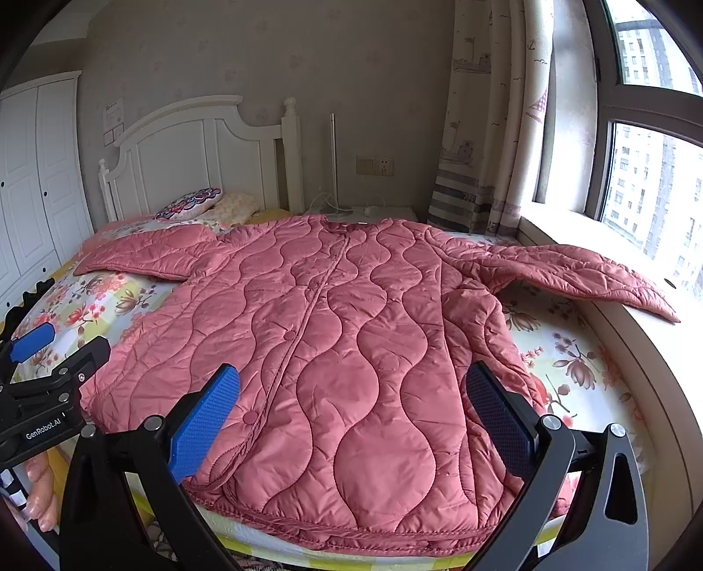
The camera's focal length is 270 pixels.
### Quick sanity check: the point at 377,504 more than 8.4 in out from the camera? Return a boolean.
False

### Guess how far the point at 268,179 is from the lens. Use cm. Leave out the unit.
124.3

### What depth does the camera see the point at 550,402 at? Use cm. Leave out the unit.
22.7

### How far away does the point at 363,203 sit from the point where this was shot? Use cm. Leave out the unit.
132.3

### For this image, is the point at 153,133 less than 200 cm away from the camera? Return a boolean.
True

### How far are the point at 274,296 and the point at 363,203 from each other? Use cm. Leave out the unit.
109.0

